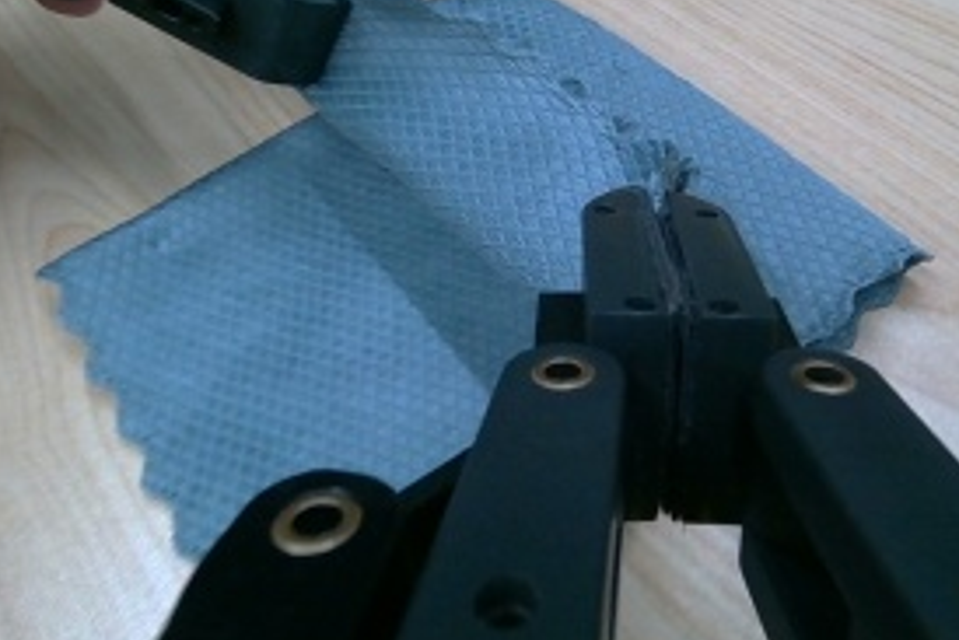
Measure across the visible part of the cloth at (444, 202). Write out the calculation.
Real span ≈ 14.5 cm
Opposite edges: (68, 325), (724, 112)
Apparent span = √((724 - 68)² + (325 - 112)²) = 690 px
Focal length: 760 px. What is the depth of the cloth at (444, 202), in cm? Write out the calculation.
Distance from the camera = focal length × real span / apparent span = 760 × 14.5 / 690 = 16.0 cm
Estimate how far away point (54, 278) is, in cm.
16.5
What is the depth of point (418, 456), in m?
0.12
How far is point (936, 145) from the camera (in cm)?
17.0
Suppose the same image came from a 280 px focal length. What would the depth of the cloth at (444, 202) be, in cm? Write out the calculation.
Distance from the camera = focal length × real span / apparent span = 280 × 14.5 / 690 = 5.9 cm
